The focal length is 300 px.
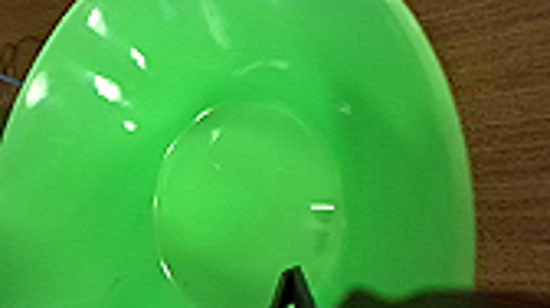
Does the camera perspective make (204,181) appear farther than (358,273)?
Yes

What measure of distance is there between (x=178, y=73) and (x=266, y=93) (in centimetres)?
5.7

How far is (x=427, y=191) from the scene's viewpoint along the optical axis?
3.15 inches

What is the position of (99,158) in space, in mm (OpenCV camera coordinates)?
(-113, 3, 191)

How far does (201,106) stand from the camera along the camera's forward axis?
7.67 inches

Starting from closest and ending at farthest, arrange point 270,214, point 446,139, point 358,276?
point 446,139 < point 358,276 < point 270,214

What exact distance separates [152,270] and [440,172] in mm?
185

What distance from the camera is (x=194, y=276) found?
19.0 cm

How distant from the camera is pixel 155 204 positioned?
20.6cm

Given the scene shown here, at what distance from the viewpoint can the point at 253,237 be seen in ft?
0.585

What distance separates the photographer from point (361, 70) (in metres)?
0.105

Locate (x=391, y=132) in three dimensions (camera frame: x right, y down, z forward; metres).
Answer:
(0.039, -0.007, 0.098)

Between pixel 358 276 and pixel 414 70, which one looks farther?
pixel 358 276

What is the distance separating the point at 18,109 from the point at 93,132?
0.137 feet

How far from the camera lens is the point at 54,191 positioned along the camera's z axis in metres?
0.184

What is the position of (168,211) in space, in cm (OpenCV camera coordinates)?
(-7.2, 3.9, 20.2)

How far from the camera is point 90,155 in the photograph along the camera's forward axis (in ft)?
0.620

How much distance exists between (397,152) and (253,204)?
0.341ft

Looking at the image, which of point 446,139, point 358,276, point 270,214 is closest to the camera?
point 446,139

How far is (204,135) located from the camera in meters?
0.196

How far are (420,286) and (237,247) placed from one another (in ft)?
0.409

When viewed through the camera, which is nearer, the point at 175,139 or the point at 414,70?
the point at 414,70
